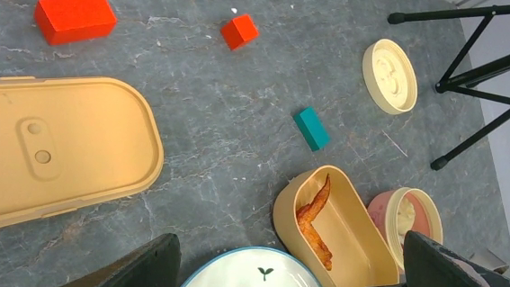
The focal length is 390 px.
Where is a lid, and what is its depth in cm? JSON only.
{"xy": [30, 147], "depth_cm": 27.9}
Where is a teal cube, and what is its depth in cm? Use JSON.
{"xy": [308, 122], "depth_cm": 46.6}
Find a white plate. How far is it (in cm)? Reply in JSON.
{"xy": [255, 275], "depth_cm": 38.5}
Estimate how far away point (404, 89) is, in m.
0.634
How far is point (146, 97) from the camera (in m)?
0.352
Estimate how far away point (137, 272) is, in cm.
10.7
